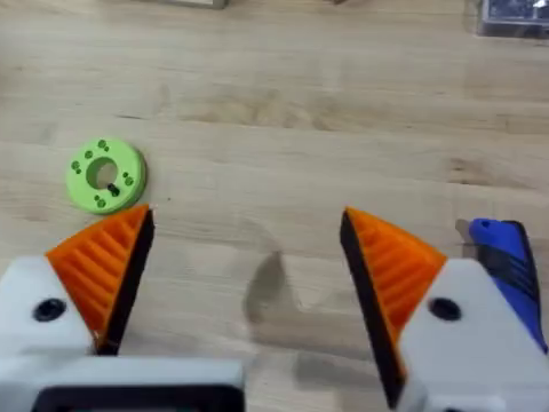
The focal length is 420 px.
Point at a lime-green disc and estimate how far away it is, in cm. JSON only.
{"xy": [108, 199], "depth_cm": 45.1}
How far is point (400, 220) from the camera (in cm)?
41.4
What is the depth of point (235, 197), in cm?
44.8
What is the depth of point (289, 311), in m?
0.412
